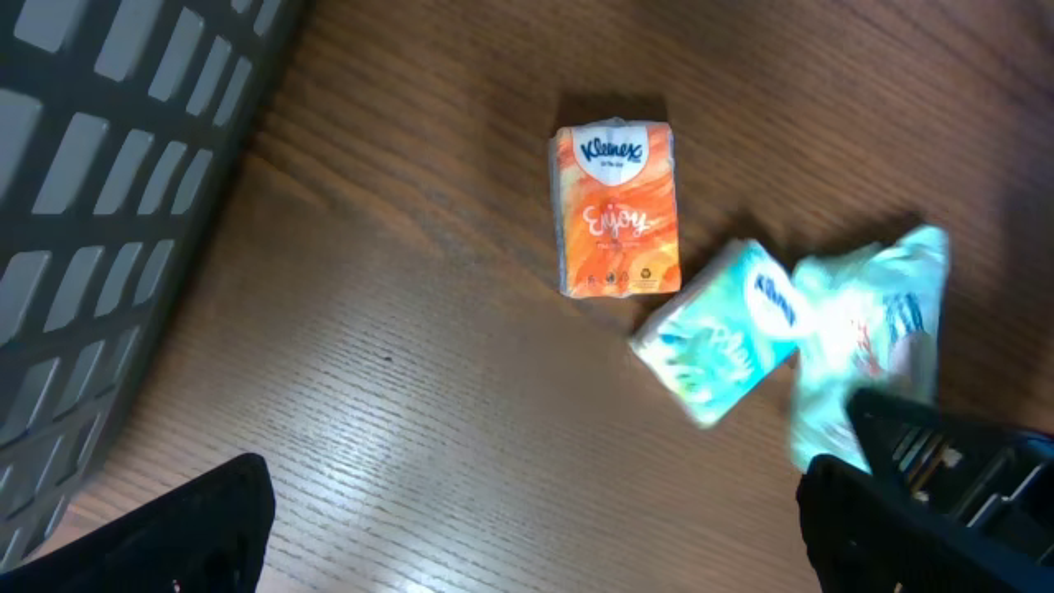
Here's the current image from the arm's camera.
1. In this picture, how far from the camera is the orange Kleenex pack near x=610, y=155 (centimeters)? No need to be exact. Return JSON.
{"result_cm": 23}
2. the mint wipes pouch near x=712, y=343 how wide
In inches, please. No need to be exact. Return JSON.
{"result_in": 3}
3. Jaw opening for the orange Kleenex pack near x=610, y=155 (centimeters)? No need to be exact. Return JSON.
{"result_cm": 5}
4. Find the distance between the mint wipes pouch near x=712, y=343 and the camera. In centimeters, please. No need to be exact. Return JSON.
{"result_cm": 24}
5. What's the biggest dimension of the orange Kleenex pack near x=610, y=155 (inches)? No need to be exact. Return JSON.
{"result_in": 3}
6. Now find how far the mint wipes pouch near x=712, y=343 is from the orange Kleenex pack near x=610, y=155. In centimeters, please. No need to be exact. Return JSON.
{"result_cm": 9}
